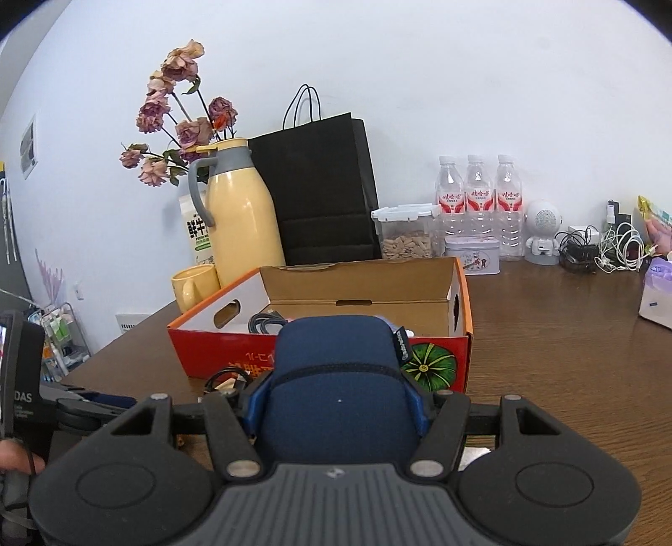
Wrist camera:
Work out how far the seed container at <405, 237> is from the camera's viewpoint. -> 567 millimeters
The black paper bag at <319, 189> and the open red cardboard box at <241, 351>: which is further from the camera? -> the black paper bag
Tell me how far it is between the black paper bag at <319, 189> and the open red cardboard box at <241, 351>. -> 413 millimeters
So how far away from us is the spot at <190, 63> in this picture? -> 388 millimeters
